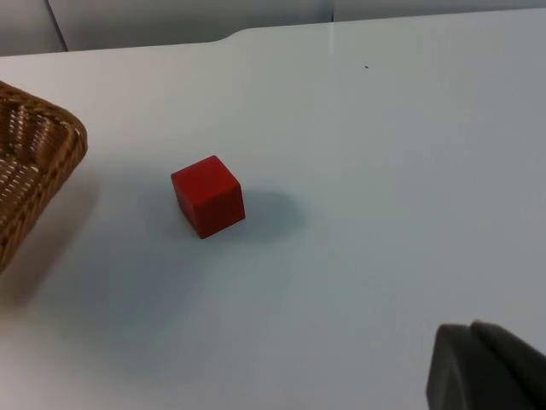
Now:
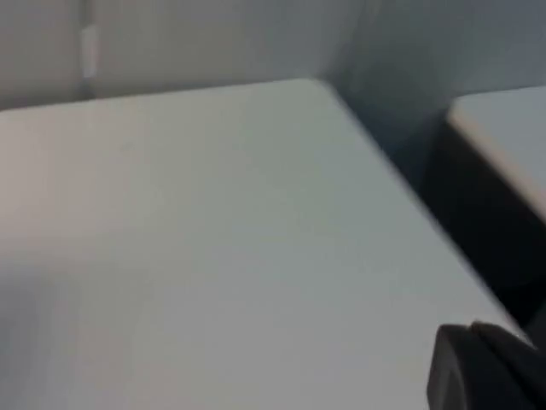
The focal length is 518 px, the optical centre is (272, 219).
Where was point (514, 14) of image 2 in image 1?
out of view
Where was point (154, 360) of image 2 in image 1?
[392, 274]
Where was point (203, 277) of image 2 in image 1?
[448, 204]
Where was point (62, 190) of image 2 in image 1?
[317, 101]
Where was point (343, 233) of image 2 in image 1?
out of view
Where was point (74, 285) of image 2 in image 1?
[322, 191]
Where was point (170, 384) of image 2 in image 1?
[406, 299]
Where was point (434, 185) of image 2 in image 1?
out of view
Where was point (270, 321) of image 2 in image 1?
[519, 262]
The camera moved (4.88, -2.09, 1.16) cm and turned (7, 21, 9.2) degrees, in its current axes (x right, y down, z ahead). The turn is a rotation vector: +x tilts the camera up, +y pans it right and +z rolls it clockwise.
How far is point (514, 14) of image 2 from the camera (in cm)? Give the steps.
Match in image 1: out of view, so can't triangulate
Estimated depth ≈ 90.1 cm
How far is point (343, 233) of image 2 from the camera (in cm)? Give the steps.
Match in image 1: out of view, so can't triangulate
Estimated depth ≈ 59.5 cm
